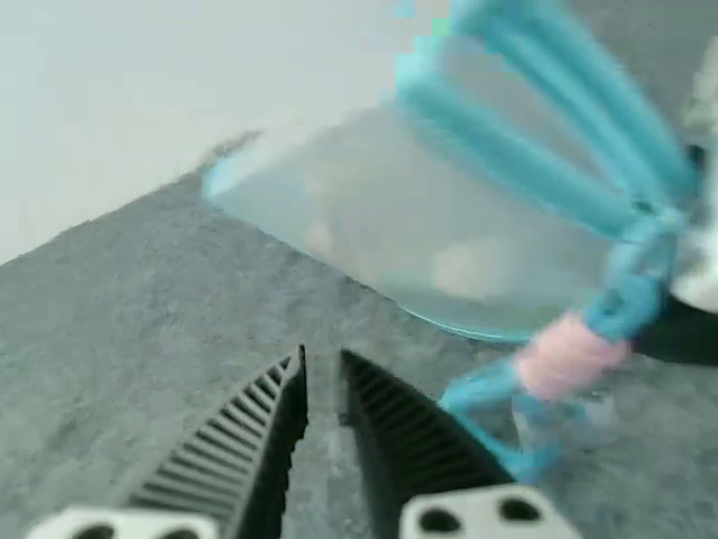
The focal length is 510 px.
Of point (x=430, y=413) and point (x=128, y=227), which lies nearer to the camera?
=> point (x=430, y=413)
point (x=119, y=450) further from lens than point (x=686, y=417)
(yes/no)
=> yes
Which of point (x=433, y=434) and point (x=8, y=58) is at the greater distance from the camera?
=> point (x=8, y=58)
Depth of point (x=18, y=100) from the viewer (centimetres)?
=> 33.6 centimeters
